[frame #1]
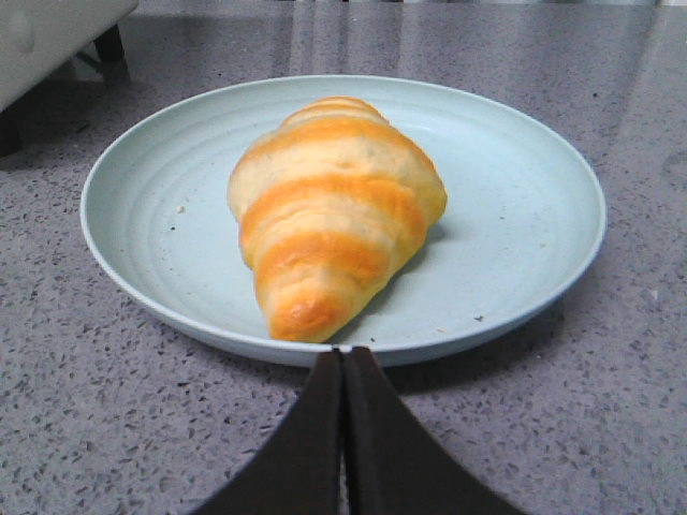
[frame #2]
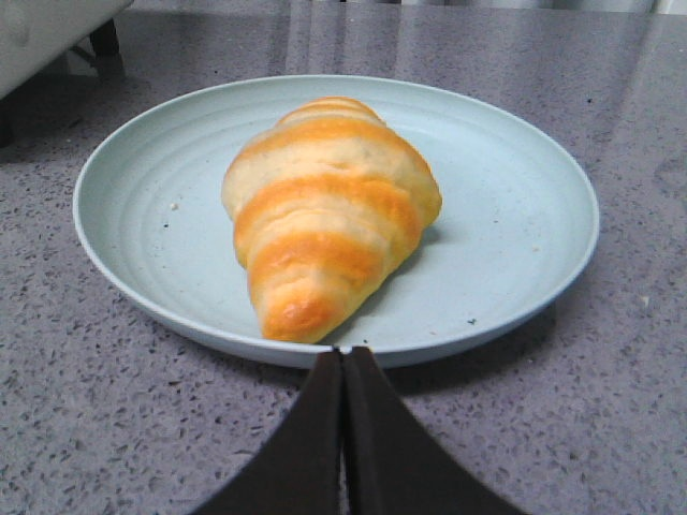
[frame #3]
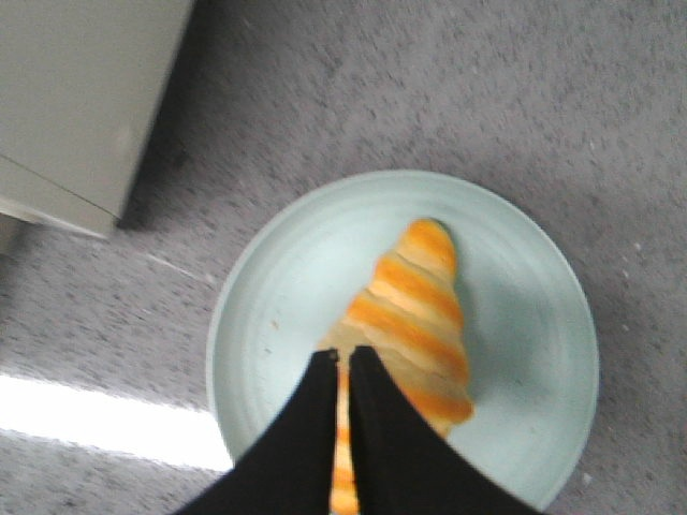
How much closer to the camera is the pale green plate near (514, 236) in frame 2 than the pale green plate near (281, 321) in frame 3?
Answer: 7.3 centimetres
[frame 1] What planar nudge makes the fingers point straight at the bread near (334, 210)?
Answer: 0.4 centimetres left, 2.1 centimetres up
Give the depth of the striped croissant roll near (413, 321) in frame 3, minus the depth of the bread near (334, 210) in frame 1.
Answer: 8.5 centimetres
